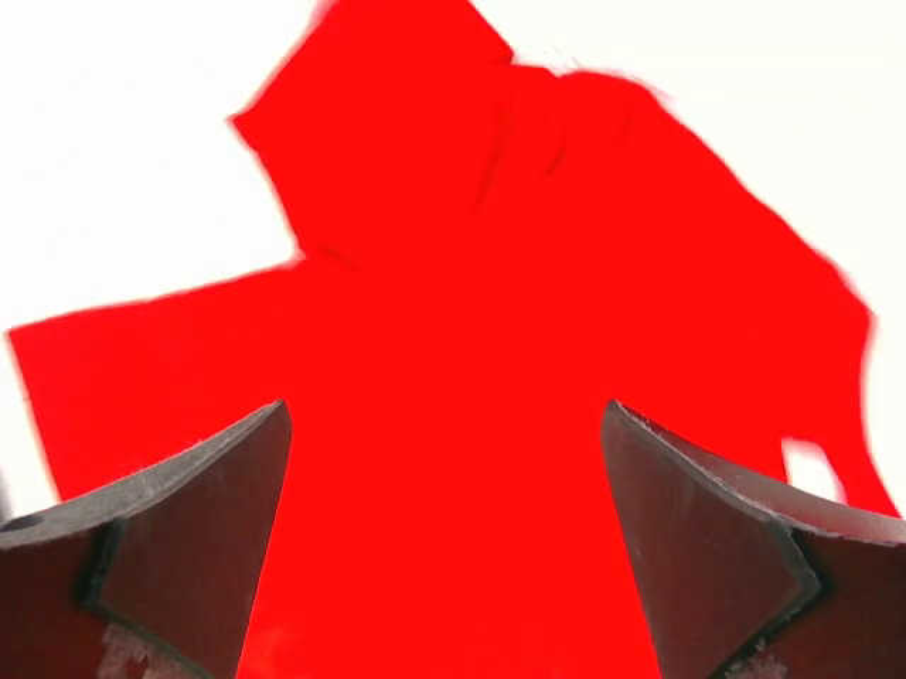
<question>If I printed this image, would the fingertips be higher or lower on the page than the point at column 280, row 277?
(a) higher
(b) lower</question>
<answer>(b)</answer>
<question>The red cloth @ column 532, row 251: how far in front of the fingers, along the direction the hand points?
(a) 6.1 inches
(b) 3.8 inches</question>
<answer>(a)</answer>
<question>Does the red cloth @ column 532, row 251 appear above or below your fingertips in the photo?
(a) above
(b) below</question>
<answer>(a)</answer>
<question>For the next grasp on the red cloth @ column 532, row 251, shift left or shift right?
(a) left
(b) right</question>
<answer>(b)</answer>
